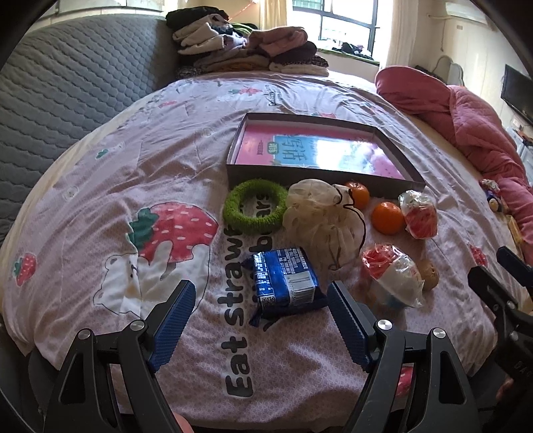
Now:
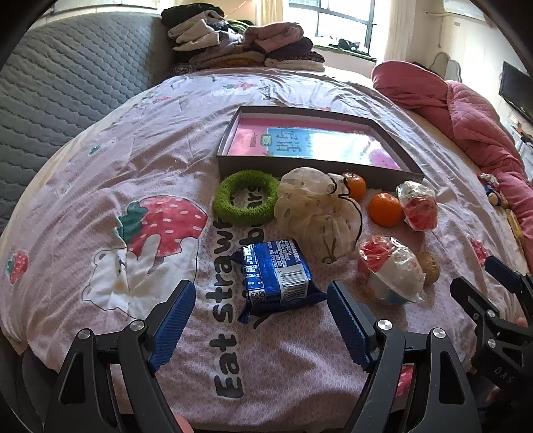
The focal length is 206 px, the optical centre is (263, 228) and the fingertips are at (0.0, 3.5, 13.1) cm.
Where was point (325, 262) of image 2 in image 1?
[330, 269]
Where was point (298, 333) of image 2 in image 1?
[305, 336]
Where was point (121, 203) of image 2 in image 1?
[132, 208]
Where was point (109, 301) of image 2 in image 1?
[121, 305]
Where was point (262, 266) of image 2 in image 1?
[272, 273]
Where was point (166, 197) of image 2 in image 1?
[176, 203]
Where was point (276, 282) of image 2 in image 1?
[286, 288]
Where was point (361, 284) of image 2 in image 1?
[364, 289]
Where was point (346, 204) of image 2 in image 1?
[351, 214]
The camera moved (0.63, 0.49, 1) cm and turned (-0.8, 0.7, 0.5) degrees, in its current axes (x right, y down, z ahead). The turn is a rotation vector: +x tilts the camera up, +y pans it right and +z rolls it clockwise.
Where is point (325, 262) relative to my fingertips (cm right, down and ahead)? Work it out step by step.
In image 1: (330, 269)
Lens distortion: small
With the camera's turn undone = (330, 269) rotated by (0.8, -0.7, -0.5) degrees = (327, 265)
Disparity in y = 265 - 262 = 3 px, too small to triangulate
Depth ~ 17.2 cm
Right of the camera ~ 5.4 cm
Down from the camera ~ 3.0 cm
Offset = (right, down, depth) - fingertips = (5.4, 3.0, 17.2) - (0.0, 3.5, 13.1) = (5.4, -0.5, 4.1) cm
Would the fingertips close on that exact spot? no
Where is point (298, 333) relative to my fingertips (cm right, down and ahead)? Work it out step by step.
In image 1: (305, 336)
Lens distortion: too large to triangulate
Depth ~ 13.9 cm
Right of the camera ~ 2.7 cm
Down from the camera ~ 7.9 cm
Offset = (right, down, depth) - fingertips = (2.7, 7.9, 13.9) - (0.0, 3.5, 13.1) = (2.7, 4.4, 0.8) cm
Would the fingertips close on that exact spot? no
